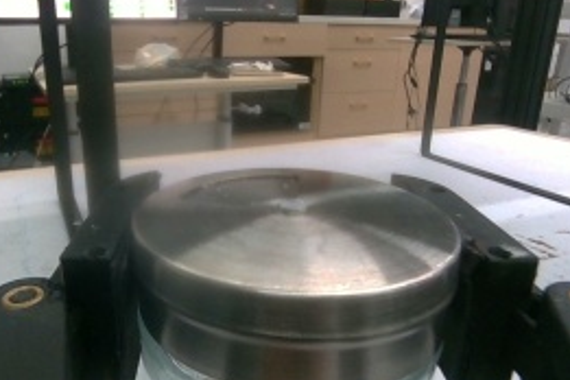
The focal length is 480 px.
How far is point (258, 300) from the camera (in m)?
0.064
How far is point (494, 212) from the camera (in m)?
0.345
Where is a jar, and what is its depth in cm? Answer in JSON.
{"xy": [298, 258], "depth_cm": 7.1}
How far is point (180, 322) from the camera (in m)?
0.070
